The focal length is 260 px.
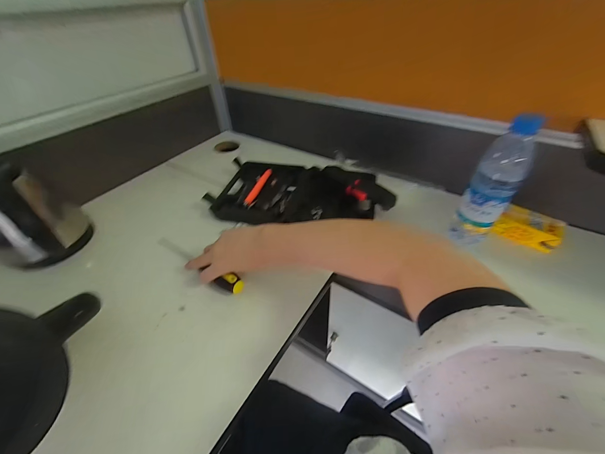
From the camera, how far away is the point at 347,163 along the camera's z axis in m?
0.697

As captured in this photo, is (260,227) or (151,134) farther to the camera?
(151,134)

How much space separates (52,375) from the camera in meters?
0.253

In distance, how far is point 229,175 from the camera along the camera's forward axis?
0.683 meters

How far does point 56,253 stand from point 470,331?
631 millimetres

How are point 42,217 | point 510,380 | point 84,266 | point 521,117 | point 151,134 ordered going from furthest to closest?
point 151,134 > point 84,266 > point 42,217 > point 521,117 > point 510,380

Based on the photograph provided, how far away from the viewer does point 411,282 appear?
25.9cm

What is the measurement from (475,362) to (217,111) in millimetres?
918

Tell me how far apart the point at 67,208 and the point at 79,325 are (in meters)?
0.354

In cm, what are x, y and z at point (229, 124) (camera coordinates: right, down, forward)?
(-25.2, -35.2, 88.1)

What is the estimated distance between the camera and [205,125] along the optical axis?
0.862 metres

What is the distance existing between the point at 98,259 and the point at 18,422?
0.335 meters

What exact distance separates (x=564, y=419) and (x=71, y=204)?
2.427 feet

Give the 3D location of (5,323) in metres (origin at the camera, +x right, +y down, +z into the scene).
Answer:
(-0.269, 0.088, 0.234)

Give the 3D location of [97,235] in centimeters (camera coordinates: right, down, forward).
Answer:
(-43.3, 1.7, 54.2)

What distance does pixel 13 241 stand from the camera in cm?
44.6

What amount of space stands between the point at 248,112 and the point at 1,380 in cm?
79.2

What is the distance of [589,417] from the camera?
0.127m

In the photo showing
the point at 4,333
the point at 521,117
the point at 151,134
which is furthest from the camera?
the point at 151,134

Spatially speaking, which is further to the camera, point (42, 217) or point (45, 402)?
point (42, 217)

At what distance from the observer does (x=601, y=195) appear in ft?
2.371

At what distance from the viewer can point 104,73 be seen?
2.936ft
